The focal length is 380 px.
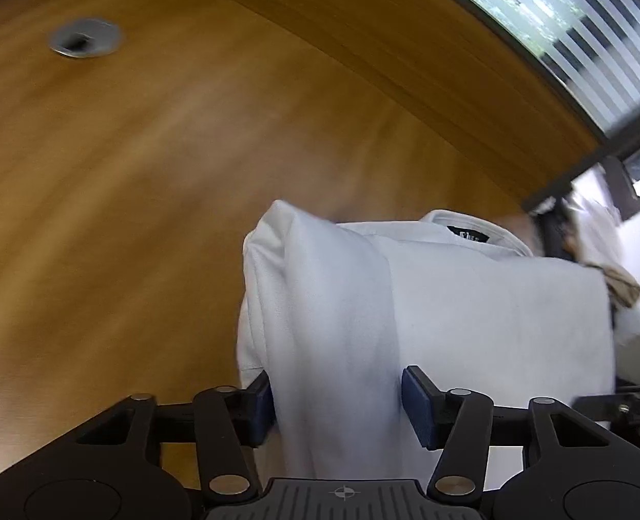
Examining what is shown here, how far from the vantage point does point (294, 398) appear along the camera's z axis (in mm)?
120

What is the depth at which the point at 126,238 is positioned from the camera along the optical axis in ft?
0.635

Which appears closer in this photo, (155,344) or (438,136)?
(155,344)

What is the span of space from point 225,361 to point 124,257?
7.7cm

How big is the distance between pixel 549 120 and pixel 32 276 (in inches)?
17.21

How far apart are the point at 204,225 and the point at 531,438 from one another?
0.651 feet

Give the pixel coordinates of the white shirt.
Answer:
(477, 310)

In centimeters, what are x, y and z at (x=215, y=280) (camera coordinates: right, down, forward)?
(-5.8, 1.1, 21.1)

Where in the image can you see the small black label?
[463,233]

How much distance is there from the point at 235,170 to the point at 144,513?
0.226 m

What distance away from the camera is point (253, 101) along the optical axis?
285 mm

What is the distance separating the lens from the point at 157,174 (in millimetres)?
218

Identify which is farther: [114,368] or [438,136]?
[438,136]

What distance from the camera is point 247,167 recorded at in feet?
0.836

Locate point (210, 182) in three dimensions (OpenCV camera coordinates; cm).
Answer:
(-6.9, -4.9, 23.5)

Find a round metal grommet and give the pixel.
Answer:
[84, 38]

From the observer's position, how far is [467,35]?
0.974ft

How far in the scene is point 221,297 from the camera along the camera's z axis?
0.683ft

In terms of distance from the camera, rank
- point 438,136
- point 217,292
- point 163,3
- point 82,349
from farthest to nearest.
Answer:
point 438,136 > point 163,3 > point 217,292 > point 82,349

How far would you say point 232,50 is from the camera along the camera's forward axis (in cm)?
30.1
